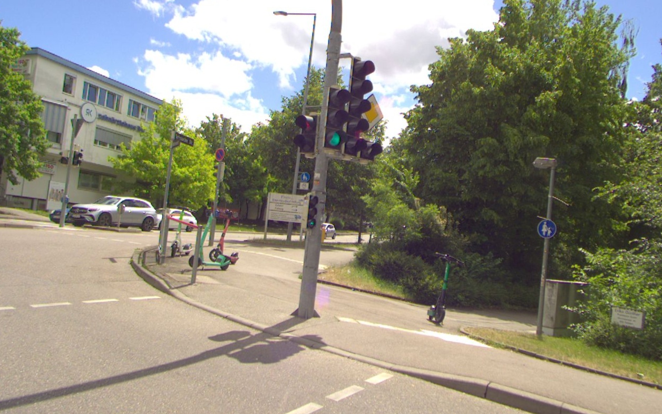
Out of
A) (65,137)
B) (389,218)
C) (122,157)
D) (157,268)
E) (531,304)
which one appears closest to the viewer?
(157,268)

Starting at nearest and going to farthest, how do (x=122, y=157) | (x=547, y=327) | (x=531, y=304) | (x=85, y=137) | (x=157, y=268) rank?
1. (x=157, y=268)
2. (x=547, y=327)
3. (x=531, y=304)
4. (x=85, y=137)
5. (x=122, y=157)

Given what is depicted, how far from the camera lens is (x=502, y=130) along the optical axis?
68.6 ft

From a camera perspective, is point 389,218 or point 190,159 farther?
point 190,159

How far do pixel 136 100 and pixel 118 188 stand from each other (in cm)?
755

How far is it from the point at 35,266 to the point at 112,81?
3605 centimetres

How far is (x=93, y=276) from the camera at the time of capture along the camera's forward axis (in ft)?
29.7

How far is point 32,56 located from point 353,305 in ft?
117

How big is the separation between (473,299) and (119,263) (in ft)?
39.9

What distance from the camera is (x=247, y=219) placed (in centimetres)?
6280

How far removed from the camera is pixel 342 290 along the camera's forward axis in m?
13.0

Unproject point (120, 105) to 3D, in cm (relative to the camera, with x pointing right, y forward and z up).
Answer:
(-1733, 4306, 805)

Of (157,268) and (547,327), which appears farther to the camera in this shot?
(547,327)

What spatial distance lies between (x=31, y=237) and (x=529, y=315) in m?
16.1

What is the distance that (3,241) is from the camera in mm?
12482

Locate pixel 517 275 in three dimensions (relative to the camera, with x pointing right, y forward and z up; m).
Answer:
(8.17, 22.73, -2.88)

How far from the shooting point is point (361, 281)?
15.6 metres

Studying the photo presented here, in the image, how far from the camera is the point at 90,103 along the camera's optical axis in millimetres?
40253

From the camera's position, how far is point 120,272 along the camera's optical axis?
987 cm

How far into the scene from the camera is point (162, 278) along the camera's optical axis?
357 inches

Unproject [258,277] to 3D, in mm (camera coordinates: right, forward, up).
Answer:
(-1575, 11323, -1466)

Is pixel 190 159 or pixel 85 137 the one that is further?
pixel 190 159

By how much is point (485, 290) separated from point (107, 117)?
3417cm
